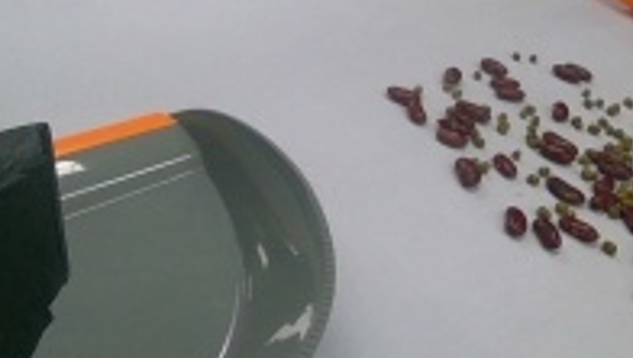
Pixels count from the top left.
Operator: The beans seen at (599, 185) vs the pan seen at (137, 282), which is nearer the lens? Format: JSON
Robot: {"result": "pan"}
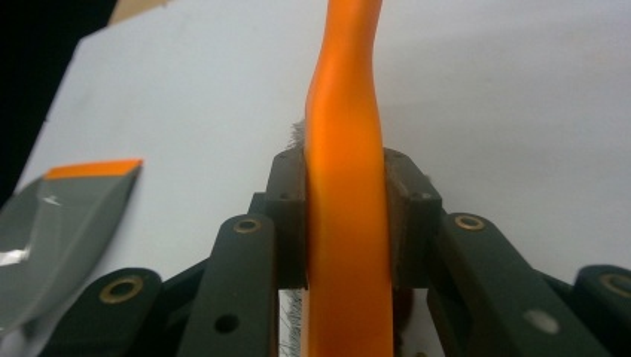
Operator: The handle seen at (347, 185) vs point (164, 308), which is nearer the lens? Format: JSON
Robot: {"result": "point (164, 308)"}
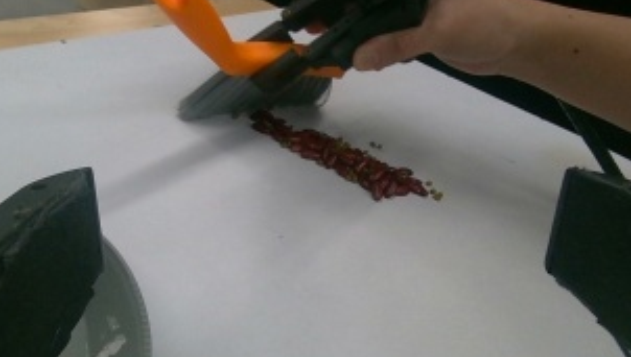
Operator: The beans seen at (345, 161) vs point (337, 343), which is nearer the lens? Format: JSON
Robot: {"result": "point (337, 343)"}
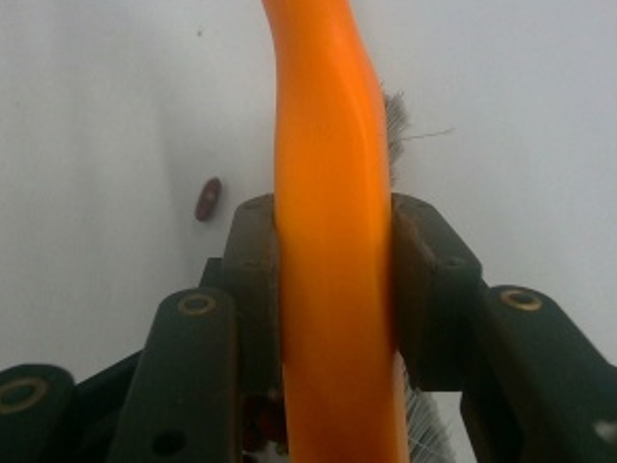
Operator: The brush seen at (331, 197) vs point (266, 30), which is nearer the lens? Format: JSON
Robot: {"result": "brush seen at (331, 197)"}
